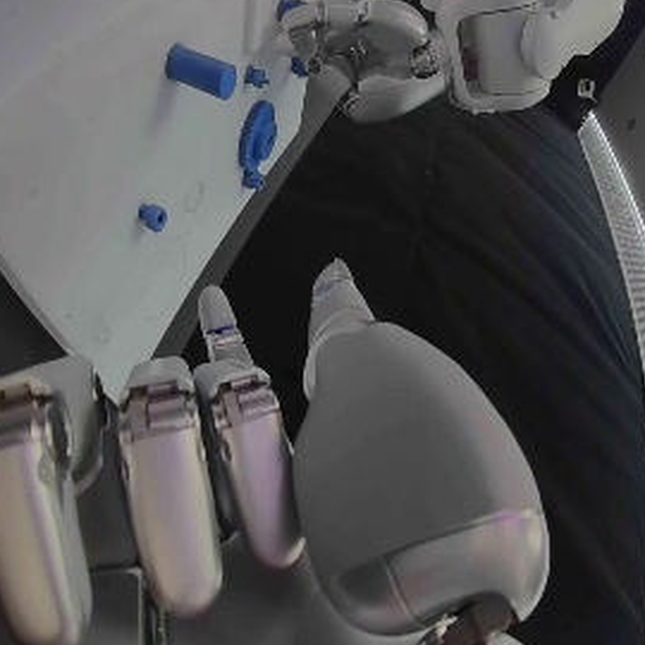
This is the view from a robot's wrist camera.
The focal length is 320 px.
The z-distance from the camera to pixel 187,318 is 34.4 centimeters.
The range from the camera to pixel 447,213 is 104.0 centimeters.
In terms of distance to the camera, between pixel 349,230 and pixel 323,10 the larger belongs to pixel 349,230.
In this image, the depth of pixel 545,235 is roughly 118.7 centimeters.
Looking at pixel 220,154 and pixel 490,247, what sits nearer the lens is pixel 220,154.
